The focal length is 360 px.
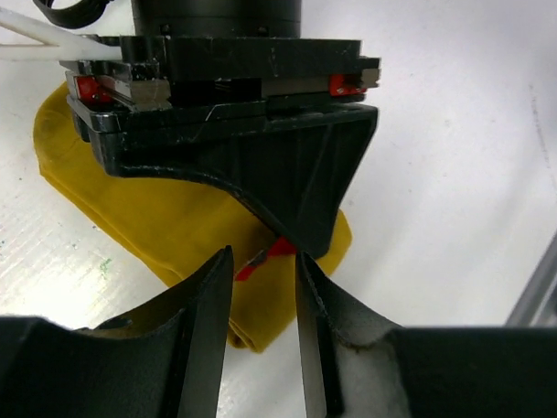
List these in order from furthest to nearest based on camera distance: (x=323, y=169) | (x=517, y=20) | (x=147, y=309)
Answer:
1. (x=517, y=20)
2. (x=323, y=169)
3. (x=147, y=309)

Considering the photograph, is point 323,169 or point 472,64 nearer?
point 323,169

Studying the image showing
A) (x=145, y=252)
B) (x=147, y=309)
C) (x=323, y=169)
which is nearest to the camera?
(x=147, y=309)

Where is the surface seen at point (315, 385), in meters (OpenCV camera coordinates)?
(0.008, 0.039, 0.078)

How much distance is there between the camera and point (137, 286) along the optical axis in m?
0.184

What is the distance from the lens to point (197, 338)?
86 millimetres

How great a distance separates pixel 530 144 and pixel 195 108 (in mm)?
284

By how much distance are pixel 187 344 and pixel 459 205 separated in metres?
0.226

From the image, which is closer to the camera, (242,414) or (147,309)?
(147,309)

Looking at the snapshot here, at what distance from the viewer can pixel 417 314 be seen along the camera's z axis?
0.736ft

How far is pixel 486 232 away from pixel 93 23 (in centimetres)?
28.2

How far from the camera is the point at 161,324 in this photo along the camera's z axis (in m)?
0.074

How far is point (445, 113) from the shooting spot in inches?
10.18

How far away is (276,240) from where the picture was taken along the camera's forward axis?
7.25 inches

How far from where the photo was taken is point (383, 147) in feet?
0.785

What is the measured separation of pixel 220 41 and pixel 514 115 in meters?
0.273

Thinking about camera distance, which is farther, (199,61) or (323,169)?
(323,169)

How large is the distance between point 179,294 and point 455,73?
26.6 centimetres

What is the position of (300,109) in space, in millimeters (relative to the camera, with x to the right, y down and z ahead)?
(7, -34, 123)

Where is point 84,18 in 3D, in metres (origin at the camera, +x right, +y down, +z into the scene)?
(-0.107, -0.105, 0.197)

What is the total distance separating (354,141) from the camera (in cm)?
14.7

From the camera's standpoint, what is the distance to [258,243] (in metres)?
0.190
